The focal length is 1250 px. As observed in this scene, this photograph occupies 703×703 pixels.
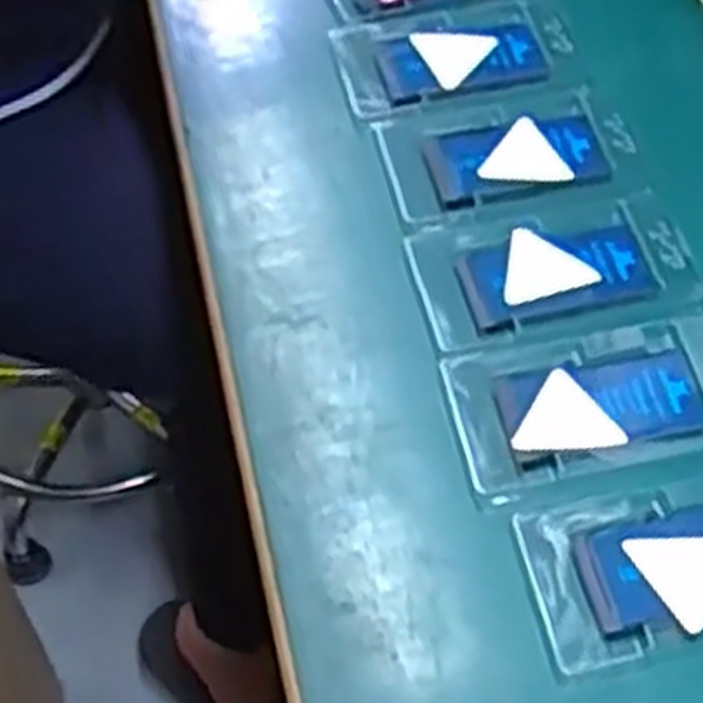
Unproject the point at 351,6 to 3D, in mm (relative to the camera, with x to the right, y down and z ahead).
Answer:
(1, -188, 700)

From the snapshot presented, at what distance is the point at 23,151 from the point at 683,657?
60.9cm

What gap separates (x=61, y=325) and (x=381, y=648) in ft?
1.794

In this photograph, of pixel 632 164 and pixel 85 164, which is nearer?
pixel 632 164

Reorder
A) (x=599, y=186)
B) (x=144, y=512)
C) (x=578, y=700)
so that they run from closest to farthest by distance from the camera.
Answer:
(x=578, y=700), (x=599, y=186), (x=144, y=512)

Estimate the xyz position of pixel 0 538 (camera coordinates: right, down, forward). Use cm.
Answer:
(-36.1, 19.6, 131.7)

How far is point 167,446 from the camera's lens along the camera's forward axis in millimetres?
1382

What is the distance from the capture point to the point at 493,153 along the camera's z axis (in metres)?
0.614

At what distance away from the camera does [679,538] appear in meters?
0.477

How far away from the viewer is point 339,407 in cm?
54.0

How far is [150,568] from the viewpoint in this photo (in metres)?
1.387

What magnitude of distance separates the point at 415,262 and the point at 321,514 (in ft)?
0.449

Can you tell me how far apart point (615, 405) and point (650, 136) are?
0.544 feet

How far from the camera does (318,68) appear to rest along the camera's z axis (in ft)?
2.194

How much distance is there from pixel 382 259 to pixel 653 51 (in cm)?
19.9

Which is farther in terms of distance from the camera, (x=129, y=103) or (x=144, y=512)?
(x=144, y=512)

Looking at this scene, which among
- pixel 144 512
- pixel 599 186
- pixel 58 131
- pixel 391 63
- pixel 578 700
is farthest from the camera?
pixel 144 512

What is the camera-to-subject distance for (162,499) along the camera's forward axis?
1.385 metres

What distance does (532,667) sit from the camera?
45.9 centimetres

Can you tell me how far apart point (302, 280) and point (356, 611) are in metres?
0.174

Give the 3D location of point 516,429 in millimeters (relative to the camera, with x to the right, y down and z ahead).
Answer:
(69, 33, 518)

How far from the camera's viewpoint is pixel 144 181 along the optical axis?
94.1 centimetres

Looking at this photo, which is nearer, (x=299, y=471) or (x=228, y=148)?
(x=299, y=471)
